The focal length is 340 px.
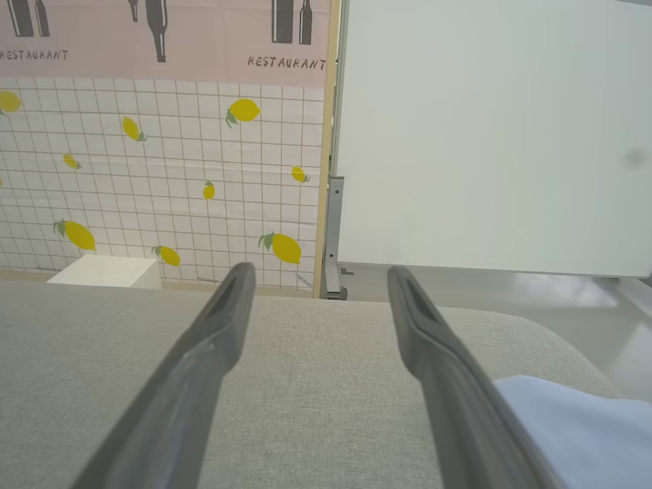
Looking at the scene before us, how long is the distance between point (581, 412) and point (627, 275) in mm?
1197

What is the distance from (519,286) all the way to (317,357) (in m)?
1.132

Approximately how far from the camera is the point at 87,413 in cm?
25.3

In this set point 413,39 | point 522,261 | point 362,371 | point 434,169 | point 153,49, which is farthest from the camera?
point 522,261

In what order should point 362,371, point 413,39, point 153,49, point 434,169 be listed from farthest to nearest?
point 434,169 > point 413,39 > point 153,49 > point 362,371

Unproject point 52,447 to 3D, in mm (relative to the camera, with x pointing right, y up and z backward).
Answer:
(-196, -147, -225)

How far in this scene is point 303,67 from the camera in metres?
0.747

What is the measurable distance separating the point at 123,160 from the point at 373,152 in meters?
0.668

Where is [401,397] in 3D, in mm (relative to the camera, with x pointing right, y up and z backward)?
(67, -135, -300)

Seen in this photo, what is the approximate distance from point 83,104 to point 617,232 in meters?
1.554

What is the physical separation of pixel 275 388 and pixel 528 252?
3.510 feet

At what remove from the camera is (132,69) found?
73.8 centimetres

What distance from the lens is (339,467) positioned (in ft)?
0.775

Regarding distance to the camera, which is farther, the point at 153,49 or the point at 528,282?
the point at 528,282

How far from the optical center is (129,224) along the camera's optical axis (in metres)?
0.898

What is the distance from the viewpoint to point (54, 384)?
27.4 cm

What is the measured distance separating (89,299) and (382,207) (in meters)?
0.811

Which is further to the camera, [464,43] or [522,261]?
[522,261]

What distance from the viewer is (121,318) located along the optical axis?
371 millimetres

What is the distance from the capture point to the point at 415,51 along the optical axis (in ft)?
2.828

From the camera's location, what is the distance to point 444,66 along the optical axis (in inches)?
34.56

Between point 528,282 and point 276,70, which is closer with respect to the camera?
point 276,70

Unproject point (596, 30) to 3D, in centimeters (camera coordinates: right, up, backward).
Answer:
(68.2, 54.0, -84.3)
